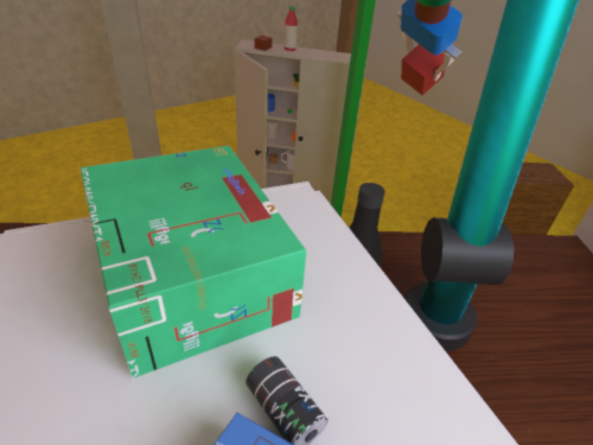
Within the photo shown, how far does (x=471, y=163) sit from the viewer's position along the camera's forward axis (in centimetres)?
45.6

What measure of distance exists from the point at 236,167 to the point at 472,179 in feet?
0.898

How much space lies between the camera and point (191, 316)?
261 mm

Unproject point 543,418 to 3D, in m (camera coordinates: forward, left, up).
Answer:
(0.501, -0.316, -0.250)

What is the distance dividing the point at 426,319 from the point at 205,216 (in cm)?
40.0

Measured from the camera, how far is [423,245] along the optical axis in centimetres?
55.5

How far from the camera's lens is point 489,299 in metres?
0.659

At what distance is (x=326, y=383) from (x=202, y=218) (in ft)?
0.463

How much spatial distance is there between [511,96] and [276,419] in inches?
14.69

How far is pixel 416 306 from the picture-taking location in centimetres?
59.3

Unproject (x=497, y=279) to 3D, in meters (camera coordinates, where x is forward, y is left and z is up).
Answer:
(0.501, -0.253, -0.072)

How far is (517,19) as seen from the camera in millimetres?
382

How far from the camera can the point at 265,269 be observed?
0.267 meters

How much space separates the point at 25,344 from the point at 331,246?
242 mm

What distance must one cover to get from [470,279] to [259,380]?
351mm

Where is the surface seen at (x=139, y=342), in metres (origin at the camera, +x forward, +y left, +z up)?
(0.254, 0.094, -0.072)

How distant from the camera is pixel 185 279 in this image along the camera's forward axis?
0.810ft

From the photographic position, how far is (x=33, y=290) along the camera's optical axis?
1.068 ft
